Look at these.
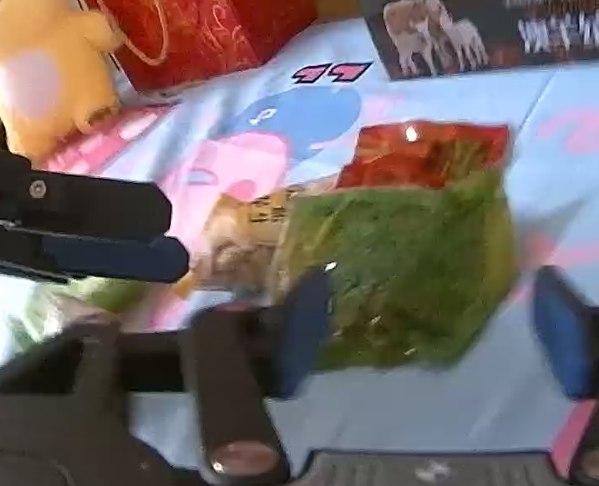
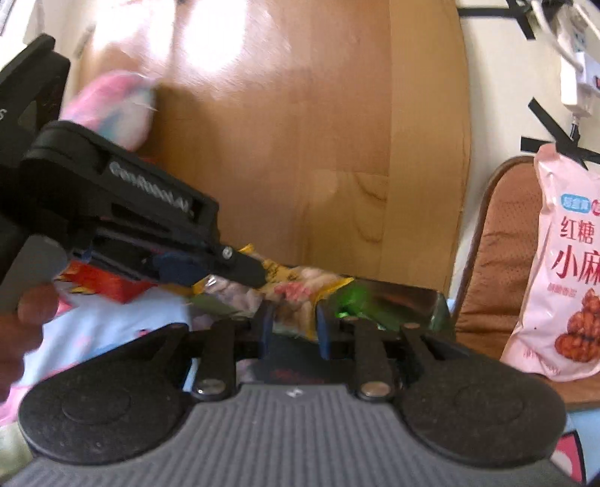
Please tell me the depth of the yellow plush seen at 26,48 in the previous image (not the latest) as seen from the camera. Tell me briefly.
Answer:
It's 54.1 centimetres away.
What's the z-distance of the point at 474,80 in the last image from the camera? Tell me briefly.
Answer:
Approximately 22.2 centimetres.
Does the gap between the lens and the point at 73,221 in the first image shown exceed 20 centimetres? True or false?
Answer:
false
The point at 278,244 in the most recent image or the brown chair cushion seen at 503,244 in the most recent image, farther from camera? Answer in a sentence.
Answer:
That would be the point at 278,244 in the most recent image.
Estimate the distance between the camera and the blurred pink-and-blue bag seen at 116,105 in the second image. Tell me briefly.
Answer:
Estimated at 27.1 centimetres.
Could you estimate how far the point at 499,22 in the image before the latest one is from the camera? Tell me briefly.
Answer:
About 28.3 centimetres from the camera.
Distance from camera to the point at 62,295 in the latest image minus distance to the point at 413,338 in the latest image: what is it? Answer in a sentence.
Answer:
The point at 62,295 in the latest image is 23.5 centimetres farther back.
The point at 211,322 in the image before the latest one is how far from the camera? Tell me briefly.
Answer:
Estimated at 9.2 centimetres.
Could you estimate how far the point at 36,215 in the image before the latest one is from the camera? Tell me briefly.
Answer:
Somewhere near 16.1 centimetres.
